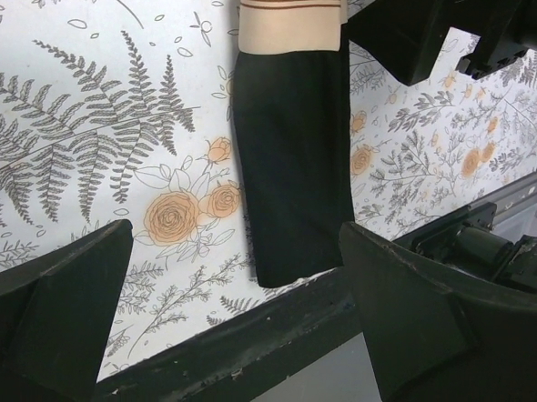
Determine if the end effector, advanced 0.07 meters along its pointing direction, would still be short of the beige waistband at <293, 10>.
Yes.
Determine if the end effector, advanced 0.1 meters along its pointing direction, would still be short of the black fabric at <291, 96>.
Yes.
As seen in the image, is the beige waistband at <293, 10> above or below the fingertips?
Above.
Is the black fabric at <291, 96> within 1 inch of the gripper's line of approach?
No.
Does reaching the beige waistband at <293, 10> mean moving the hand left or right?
Right!
